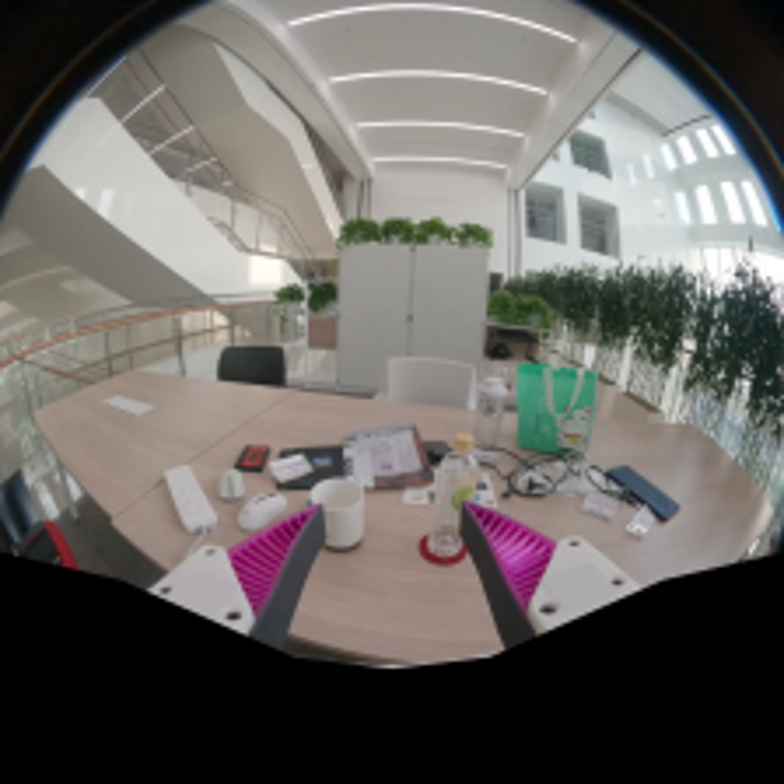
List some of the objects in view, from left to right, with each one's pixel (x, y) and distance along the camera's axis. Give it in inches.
- white power strip: [190, 502], 19.4 in
- white computer mouse: [232, 484], 22.6 in
- black chair: [257, 365], 66.8 in
- white computer mouse: [260, 512], 19.9 in
- white mug: [341, 502], 20.2 in
- magazine: [393, 456], 30.1 in
- white chair: [418, 379], 50.8 in
- clear plastic bottle: [456, 477], 16.6 in
- clear plastic bottle: [491, 393], 31.6 in
- black cable: [544, 488], 25.4 in
- green tote bag: [554, 404], 31.3 in

